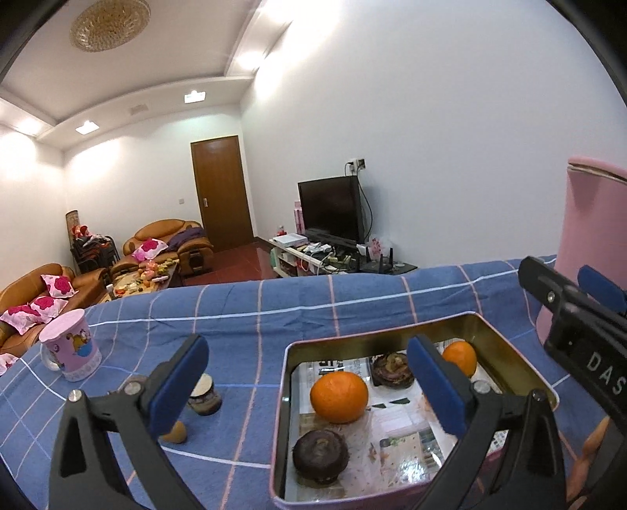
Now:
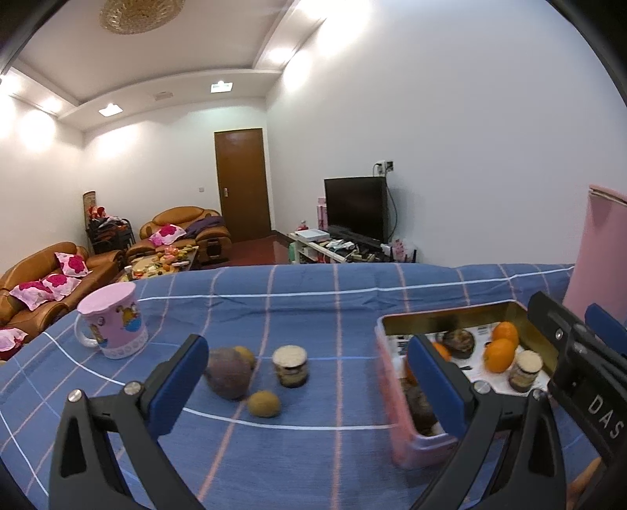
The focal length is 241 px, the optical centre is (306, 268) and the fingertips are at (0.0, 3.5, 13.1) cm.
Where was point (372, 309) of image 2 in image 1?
[295, 331]
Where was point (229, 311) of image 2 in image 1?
[163, 334]
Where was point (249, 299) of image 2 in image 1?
[179, 323]
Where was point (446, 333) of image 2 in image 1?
[380, 358]
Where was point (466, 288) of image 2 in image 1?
[413, 299]
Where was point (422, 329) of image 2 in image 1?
[353, 353]
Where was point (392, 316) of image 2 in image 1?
[303, 342]
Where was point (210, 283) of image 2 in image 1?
[148, 307]
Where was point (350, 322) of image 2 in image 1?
[272, 345]
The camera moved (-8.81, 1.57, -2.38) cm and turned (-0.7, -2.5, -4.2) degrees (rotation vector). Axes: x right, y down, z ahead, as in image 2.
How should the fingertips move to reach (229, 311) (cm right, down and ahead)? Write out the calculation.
Same point in image 1: (163, 334)
Lens distortion: too large to triangulate
Depth by eye ~ 32.1 cm
Right of the camera ~ -10.8 cm
Down from the camera ~ 6.0 cm
From the fingertips = (right, down, depth) - fingertips = (-10.8, 6.0, 32.1) - (0.0, 3.5, 13.1) = (-10.8, 2.5, 19.0) cm
Would the fingertips close on that exact spot? no
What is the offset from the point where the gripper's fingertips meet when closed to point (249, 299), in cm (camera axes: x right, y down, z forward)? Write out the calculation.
Same point in image 1: (179, 323)
Lens distortion: too large to triangulate
Depth by eye ~ 32.4 cm
Right of the camera ~ -7.9 cm
Down from the camera ~ 4.3 cm
From the fingertips = (right, down, depth) - fingertips = (-7.9, 4.3, 32.4) - (0.0, 3.5, 13.1) = (-7.9, 0.8, 19.3) cm
Would the fingertips close on that exact spot? no
